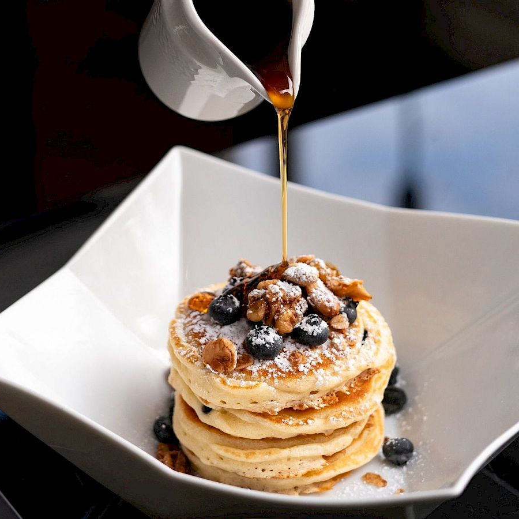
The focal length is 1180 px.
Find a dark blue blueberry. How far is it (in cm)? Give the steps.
Position in the image: (263, 342)
Endpoints: (245, 339), (283, 345)
Span in the image = sqrt((283 - 245)**2 + (345 - 339)**2) = 38 px
Physical span ~ 1.6 cm
Distance = focal length * physical span / span in the image = 1180 * 1.6 / 38 = 49.7 cm
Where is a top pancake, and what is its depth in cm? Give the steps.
Position in the image: (278, 372)
Endpoints: (172, 362), (392, 360)
Span in the image = sqrt((392 - 172)**2 + (362 - 360)**2) = 220 px
Physical span ~ 9.3 cm
Distance = focal length * physical span / span in the image = 1180 * 9.3 / 220 = 49.9 cm
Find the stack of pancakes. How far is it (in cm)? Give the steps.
Position in the image: (280, 404)
Endpoints: (174, 406), (380, 400)
Span in the image = sqrt((380 - 174)**2 + (406 - 400)**2) = 206 px
Physical span ~ 8.8 cm
Distance = focal length * physical span / span in the image = 1180 * 8.8 / 206 = 50.4 cm
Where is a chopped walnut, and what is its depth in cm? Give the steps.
Position in the image: (277, 305)
Endpoints: (248, 298), (304, 311)
Span in the image = sqrt((304 - 248)**2 + (311 - 298)**2) = 57 px
Physical span ~ 2.5 cm
Distance = focal length * physical span / span in the image = 1180 * 2.5 / 57 = 51.8 cm
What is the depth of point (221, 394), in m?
0.49
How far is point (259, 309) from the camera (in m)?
0.50
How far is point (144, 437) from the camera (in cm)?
54.0
